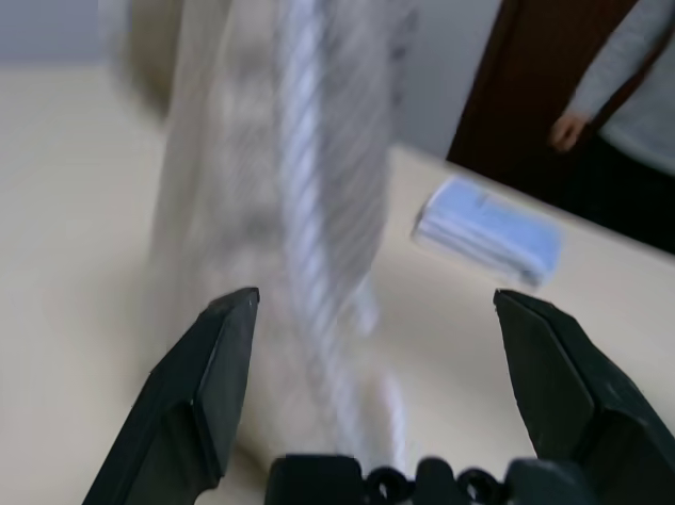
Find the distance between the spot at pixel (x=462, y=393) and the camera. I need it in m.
The spot at pixel (x=462, y=393) is at a depth of 0.332m.
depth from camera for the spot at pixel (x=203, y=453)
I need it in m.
The range from the camera to the spot at pixel (x=203, y=453) is 0.078m.
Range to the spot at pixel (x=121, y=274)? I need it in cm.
In camera coordinates, the spot at pixel (x=121, y=274) has a depth of 38.0cm.
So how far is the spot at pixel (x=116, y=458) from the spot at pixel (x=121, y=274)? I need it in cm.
The direct distance between the spot at pixel (x=116, y=458) and the spot at pixel (x=121, y=274) works out to 35.8cm.
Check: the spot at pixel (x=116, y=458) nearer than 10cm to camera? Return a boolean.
True
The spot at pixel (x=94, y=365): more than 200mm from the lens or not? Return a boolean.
True
